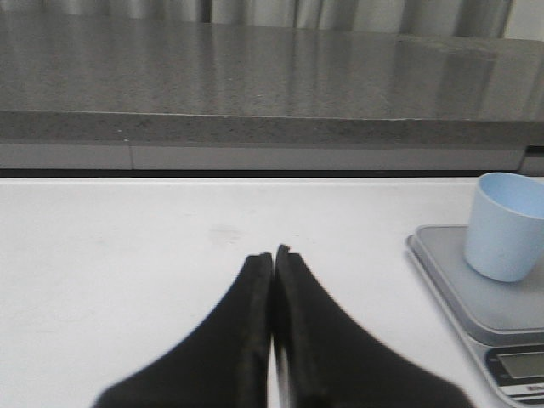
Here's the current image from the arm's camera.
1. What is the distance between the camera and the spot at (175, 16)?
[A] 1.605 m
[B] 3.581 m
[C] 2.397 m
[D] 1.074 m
[D]
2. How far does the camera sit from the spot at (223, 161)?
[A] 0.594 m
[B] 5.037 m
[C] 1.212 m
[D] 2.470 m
[A]
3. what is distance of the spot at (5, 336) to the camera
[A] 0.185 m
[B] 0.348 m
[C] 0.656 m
[B]
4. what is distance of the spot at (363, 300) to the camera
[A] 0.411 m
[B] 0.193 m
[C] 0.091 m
[A]
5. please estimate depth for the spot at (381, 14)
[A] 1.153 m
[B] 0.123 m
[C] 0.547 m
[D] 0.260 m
[A]
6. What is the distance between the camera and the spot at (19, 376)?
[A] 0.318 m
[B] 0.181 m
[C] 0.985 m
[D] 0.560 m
[A]
